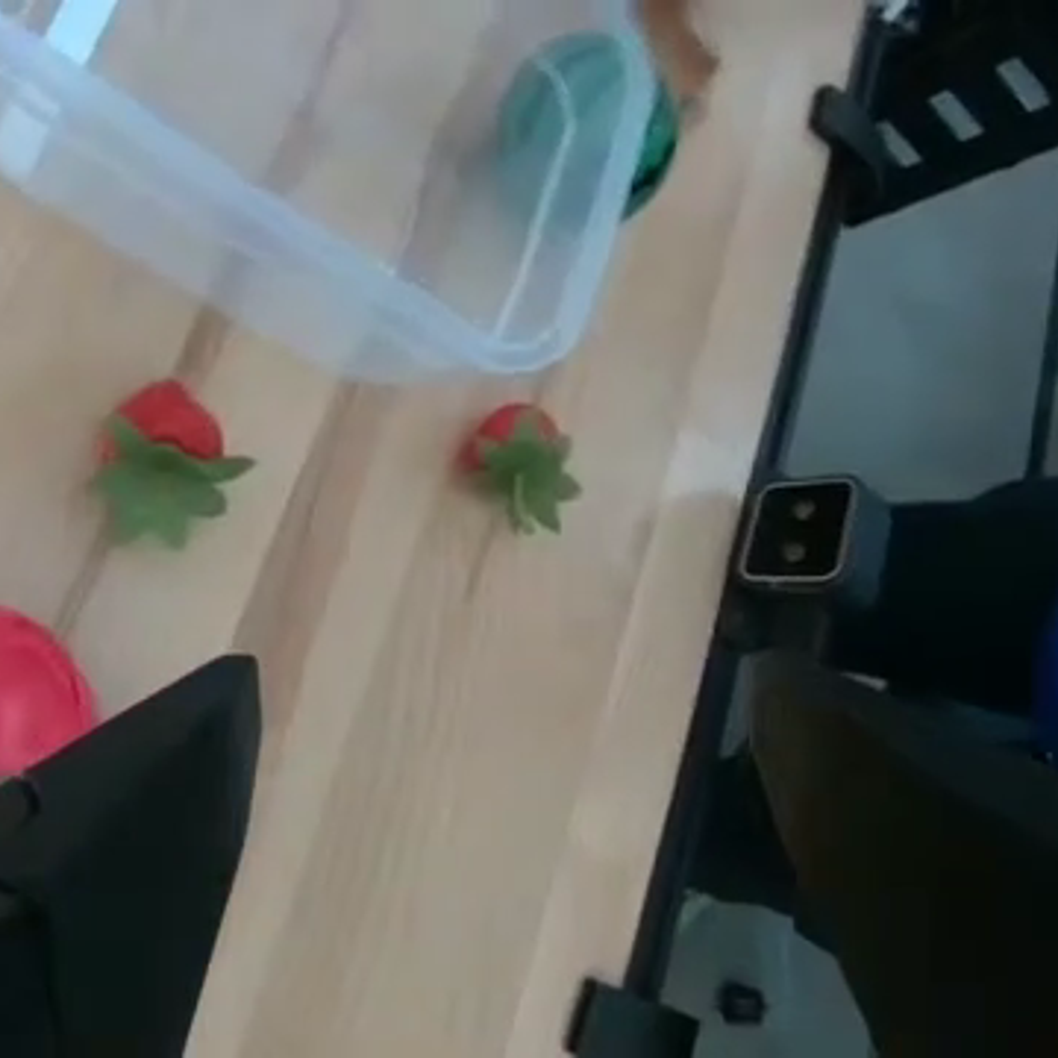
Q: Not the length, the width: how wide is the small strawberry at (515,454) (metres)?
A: 0.036 metres
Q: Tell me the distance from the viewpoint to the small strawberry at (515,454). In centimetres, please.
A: 30.5 centimetres
